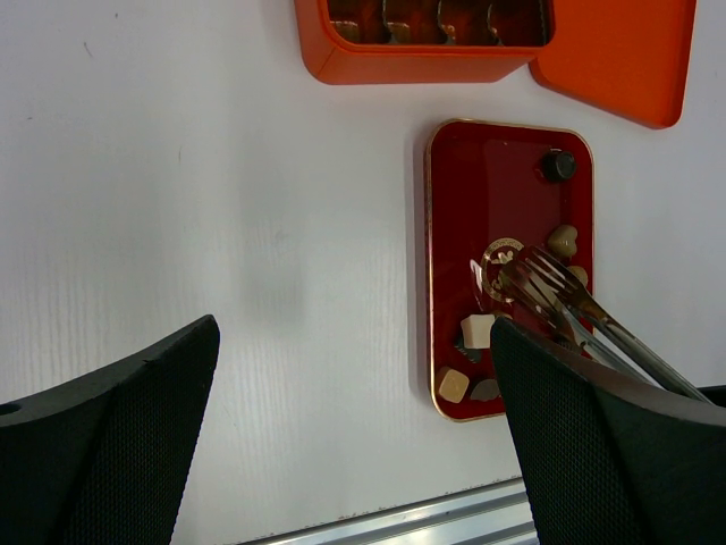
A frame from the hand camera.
**Tell me the distance from the camera to the spot at (418, 441).**
36.2 cm

**For this image, determine the depth of the tray at (499, 170). If it isn't there, say 'NOT_FOUND'.**
38.1 cm

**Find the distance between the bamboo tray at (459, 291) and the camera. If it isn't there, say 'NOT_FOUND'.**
NOT_FOUND

**Which is nearest the camera out of the spot at (520, 221) and the spot at (334, 231)?**
the spot at (334, 231)

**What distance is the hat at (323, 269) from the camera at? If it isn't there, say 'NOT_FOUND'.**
NOT_FOUND

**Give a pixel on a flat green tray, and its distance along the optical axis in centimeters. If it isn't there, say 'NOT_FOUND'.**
NOT_FOUND

